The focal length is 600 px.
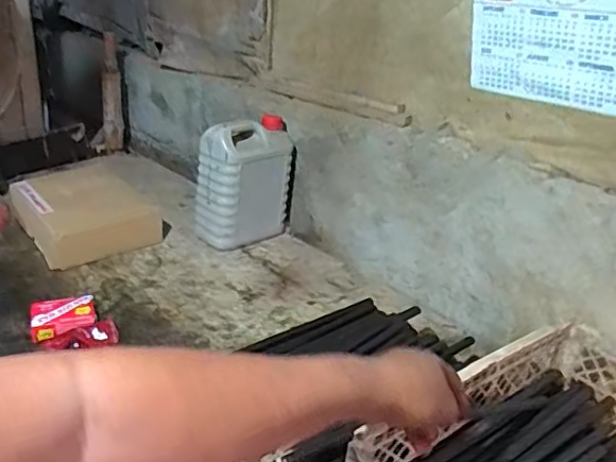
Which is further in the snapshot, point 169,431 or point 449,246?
point 449,246

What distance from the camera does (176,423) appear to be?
357 mm

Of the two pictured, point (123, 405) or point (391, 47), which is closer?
point (123, 405)

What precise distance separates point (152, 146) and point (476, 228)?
0.921 meters

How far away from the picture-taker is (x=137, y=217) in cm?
111.1

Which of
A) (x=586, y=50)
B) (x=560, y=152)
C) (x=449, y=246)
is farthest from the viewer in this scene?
(x=449, y=246)

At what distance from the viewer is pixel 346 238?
3.959 feet

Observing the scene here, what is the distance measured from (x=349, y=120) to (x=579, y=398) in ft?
1.953

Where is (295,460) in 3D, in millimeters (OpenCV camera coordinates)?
(-15, 238, 619)

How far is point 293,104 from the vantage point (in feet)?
4.104

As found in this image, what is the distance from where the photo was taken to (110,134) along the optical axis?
1544mm

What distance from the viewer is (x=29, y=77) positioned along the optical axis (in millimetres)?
1298

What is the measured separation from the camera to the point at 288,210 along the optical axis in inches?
49.14

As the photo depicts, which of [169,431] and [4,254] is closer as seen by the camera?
[169,431]

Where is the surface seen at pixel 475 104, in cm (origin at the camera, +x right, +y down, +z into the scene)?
(26.7, -20.4, 99.5)

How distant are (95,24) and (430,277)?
1280mm

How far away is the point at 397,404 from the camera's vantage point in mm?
478

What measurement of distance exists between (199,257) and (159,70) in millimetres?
597

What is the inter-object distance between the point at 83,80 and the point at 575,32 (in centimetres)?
142.0

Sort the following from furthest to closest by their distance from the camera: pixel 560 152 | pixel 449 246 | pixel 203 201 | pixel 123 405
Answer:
pixel 203 201, pixel 449 246, pixel 560 152, pixel 123 405

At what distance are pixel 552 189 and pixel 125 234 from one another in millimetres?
727

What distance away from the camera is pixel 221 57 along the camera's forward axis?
1.342 m

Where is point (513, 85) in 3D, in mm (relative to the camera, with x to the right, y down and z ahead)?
(298, -214, 909)
